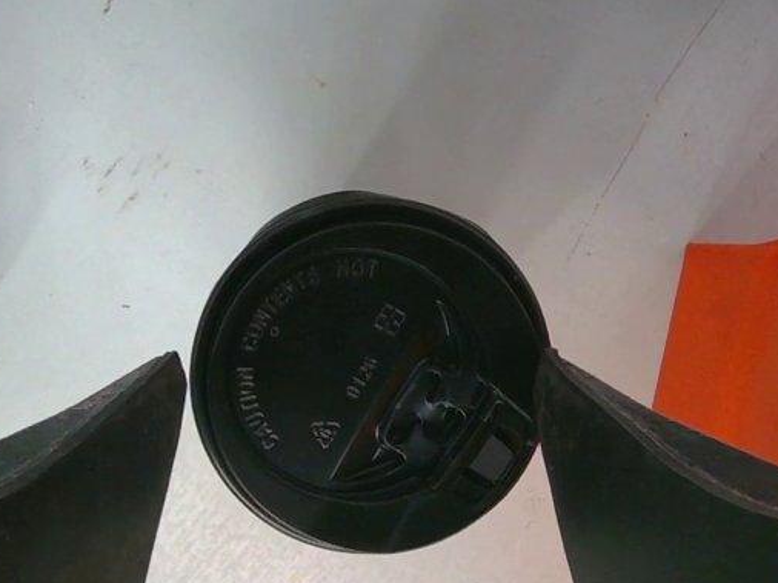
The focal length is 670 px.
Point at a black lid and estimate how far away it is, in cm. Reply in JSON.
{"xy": [337, 325], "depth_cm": 15.6}
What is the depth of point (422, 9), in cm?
25.9
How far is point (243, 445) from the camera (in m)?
0.159
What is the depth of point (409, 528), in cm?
16.1
